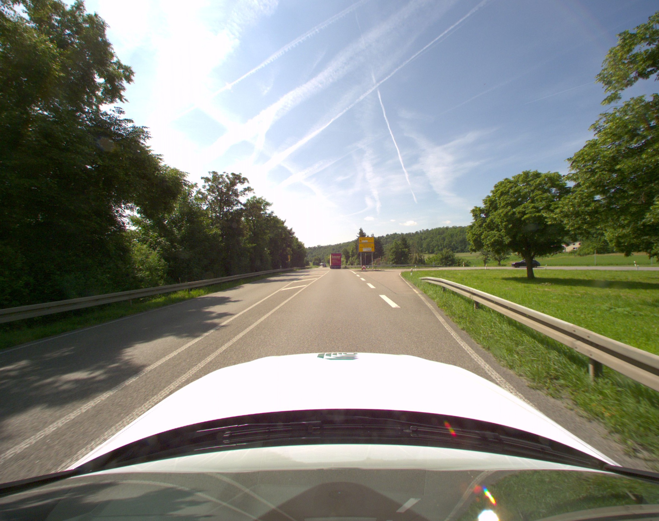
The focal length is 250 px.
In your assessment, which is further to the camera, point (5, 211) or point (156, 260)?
point (156, 260)

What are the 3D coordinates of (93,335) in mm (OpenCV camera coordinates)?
(-5679, 1779, 5812)

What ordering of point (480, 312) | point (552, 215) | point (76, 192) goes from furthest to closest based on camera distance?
1. point (552, 215)
2. point (76, 192)
3. point (480, 312)

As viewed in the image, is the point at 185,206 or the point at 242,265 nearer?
the point at 185,206

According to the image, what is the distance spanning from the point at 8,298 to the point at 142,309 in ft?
10.5

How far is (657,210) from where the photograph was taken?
8.84 meters

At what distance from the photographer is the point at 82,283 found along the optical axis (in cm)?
907

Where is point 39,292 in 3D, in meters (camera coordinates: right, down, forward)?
(-10.76, 1.23, 9.02)

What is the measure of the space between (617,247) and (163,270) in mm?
44286

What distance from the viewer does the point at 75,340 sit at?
5411 millimetres

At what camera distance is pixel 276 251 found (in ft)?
147

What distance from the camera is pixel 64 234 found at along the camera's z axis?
28.8ft

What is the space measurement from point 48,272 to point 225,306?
6.29 meters

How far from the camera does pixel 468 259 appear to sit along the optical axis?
6865 cm

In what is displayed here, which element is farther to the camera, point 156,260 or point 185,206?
point 185,206

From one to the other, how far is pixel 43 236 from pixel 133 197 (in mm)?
3185

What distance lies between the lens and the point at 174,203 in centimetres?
1458

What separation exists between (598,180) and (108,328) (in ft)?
69.0

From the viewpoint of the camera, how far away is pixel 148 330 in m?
5.94

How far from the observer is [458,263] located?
6873 centimetres

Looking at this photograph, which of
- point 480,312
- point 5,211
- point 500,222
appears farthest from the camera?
point 500,222

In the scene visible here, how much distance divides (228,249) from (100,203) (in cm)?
1466

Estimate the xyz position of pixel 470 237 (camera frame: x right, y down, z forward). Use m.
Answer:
(14.70, -2.30, 26.48)
